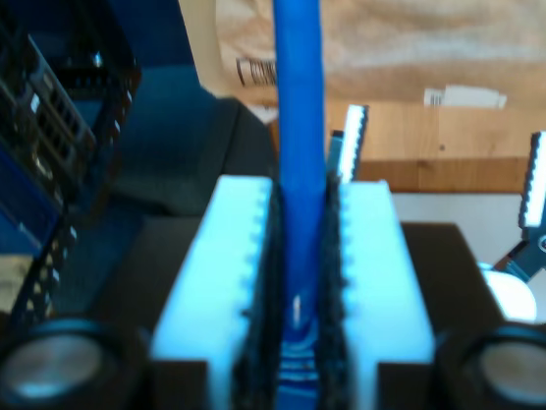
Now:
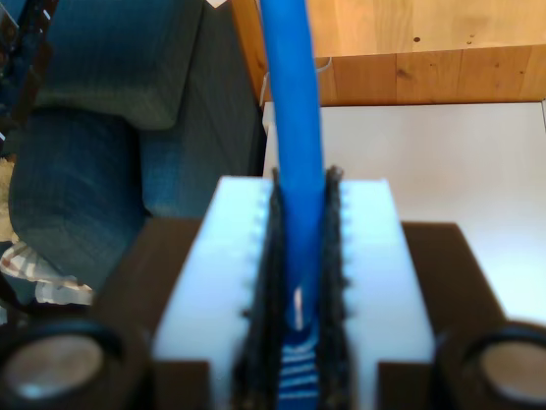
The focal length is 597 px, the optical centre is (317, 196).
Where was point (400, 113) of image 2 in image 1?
[420, 202]
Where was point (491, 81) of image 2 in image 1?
[510, 174]
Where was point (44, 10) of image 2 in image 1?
[115, 122]
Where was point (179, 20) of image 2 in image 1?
[218, 116]
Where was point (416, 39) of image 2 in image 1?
[442, 147]
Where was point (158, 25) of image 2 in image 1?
[200, 121]
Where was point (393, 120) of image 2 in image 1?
[414, 208]
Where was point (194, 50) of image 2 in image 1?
[230, 142]
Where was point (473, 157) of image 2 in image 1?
[493, 248]
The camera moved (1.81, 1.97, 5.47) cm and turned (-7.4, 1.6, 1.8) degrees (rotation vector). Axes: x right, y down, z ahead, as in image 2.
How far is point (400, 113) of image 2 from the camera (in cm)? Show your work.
Same point in image 1: (420, 202)
Lens distortion: small
Corrected for the turn = (420, 202) rotated by (7.4, -1.6, -1.8) degrees = (403, 122)
Disparity in y = 122 - 113 = 9 px, too small to triangulate
Depth by eye ≈ 207.1 cm
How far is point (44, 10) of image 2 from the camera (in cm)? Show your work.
Same point in image 1: (115, 122)
Lens distortion: small
Corrected for the turn = (115, 122) rotated by (7.4, -1.6, -1.8) degrees = (87, 48)
Disparity in x = 87 - 44 = 43 px
Pixels from centre = 87 - 317 = -230 px
Depth = (focal length · move right - pixels from centre · move ahead) / disparity = (597 · 1.81 - (-230) · 5.47) / 43 = (1080.57 - (-1258.1)) / 43 = 2338.67 / 43 = 54.4 cm
